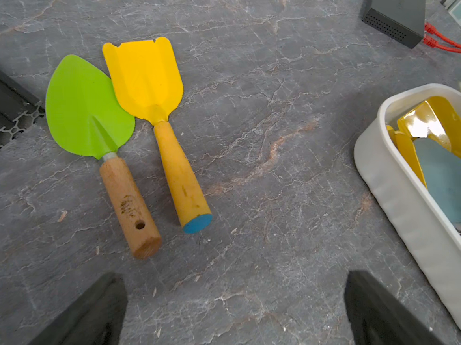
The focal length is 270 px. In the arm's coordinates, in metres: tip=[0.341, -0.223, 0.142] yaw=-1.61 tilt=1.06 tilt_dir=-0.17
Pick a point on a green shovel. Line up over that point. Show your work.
Green shovel: at (88, 109)
Going straight down, the gripper lands at: (191, 306)
Gap right in the image ≈ -0.113 m
Gap up in the image ≈ 0.153 m
Image right, in the arm's axes = (cos(yaw), sin(yaw)) = (cos(-1.61), sin(-1.61)) = (-0.039, -0.999)
Image up, in the arm's axes = (-sin(yaw), cos(yaw)) = (0.999, -0.039)
Move = gap right × image right + gap up × image up = -0.113 × (-0.039, -0.999) + 0.153 × (0.999, -0.039) = (0.157, 0.107) m
New position = tip + move = (0.341, -0.223) + (0.157, 0.107) = (0.498, -0.116) m
Distance to move = √(0.157² + 0.107²) = 0.190 m
Lined up to begin with (within 0.02 m)? 0.190 ≥ 0.02, so no
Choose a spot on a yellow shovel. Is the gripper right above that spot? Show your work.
Yellow shovel: at (148, 78)
Going straight down, the gripper lands at: (191, 306)
Gap right in the image ≈ -0.065 m
Gap up in the image ≈ 0.197 m
Image right, in the arm's axes = (cos(yaw), sin(yaw)) = (cos(-1.61), sin(-1.61)) = (-0.039, -0.999)
Image up, in the arm's axes = (-sin(yaw), cos(yaw)) = (0.999, -0.039)
Move = gap right × image right + gap up × image up = -0.065 × (-0.039, -0.999) + 0.197 × (0.999, -0.039) = (0.199, 0.057) m
New position = tip + move = (0.341, -0.223) + (0.199, 0.057) = (0.540, -0.166) m
Distance to move = √(0.199² + 0.057²) = 0.207 m
Lined up (within 0.02 m)? 0.207 ≥ 0.02, so no
